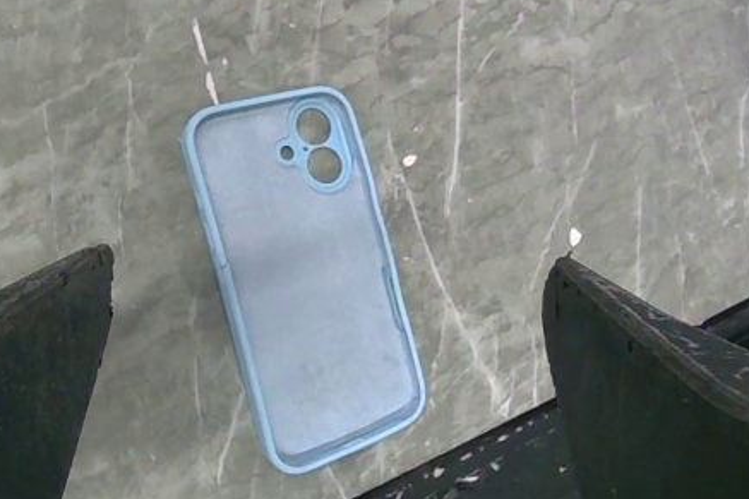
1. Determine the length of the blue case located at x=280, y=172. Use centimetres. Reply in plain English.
The physical length of the blue case located at x=280, y=172 comes to roughly 15.5 cm.
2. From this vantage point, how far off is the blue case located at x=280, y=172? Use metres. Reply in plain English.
From where the picture was taken, the blue case located at x=280, y=172 is about 0.316 m away.
